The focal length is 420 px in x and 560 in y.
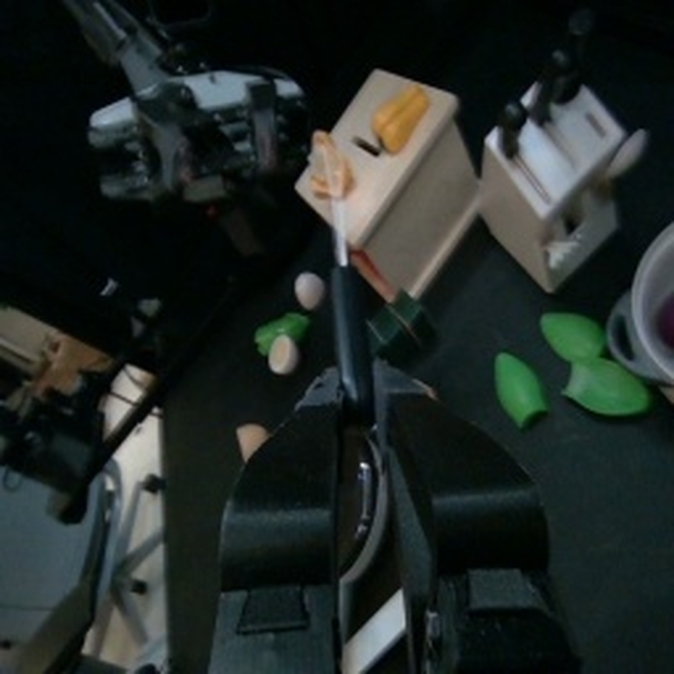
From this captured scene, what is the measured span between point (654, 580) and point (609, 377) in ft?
0.359

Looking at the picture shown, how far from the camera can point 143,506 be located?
1.715m

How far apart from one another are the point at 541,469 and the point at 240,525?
320mm

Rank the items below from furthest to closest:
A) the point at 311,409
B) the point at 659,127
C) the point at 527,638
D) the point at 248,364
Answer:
1. the point at 248,364
2. the point at 659,127
3. the point at 311,409
4. the point at 527,638

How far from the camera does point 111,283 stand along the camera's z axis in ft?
2.645

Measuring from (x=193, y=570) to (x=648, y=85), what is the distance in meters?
0.663

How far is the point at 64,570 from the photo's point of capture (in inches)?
41.65

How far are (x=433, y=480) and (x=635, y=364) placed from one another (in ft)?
0.897

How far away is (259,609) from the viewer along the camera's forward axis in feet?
0.231

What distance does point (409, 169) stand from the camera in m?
0.400

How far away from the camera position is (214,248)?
0.854m

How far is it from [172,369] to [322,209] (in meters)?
0.447

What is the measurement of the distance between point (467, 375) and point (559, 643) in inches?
13.86

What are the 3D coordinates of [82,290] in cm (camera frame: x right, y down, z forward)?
(-48.4, -6.7, 78.2)

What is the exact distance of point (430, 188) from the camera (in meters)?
0.428

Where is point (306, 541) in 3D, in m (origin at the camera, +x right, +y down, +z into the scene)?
(-0.005, 0.027, 0.072)

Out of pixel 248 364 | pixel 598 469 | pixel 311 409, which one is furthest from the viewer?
pixel 248 364

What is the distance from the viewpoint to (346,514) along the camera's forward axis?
34.1cm

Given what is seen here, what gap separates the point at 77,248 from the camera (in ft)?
2.483

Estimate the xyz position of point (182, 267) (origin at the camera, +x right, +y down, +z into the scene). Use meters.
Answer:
(-0.314, -0.108, 0.846)

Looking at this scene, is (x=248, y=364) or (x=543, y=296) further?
(x=248, y=364)

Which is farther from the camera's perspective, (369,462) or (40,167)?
(40,167)

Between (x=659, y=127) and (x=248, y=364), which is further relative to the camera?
(x=248, y=364)
